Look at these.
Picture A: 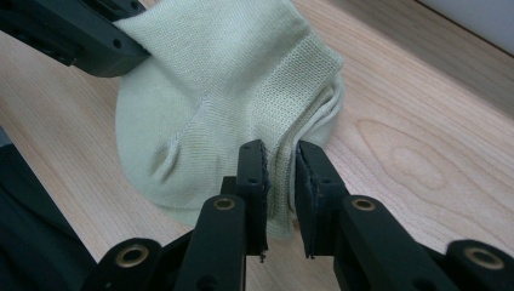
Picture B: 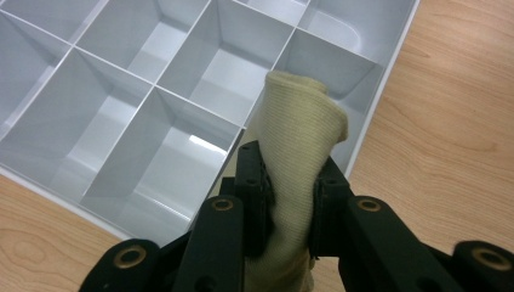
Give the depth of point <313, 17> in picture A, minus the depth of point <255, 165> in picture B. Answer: 5.7 cm
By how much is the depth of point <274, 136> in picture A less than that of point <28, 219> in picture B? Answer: 11.0 cm
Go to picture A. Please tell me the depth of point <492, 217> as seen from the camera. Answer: 10.5 cm
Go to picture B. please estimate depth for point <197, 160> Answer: 20.7 cm
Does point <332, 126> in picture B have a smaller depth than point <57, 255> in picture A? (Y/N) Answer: Y
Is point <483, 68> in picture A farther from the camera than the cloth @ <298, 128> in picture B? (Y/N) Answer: Y
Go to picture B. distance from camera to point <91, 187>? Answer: 14.9 cm
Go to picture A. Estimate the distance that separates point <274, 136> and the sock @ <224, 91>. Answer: 2.2 cm
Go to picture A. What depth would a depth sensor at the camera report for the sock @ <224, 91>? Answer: 8.5 cm
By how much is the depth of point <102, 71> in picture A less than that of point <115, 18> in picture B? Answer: 9.7 cm
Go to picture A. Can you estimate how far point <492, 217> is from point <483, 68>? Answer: 6.7 cm
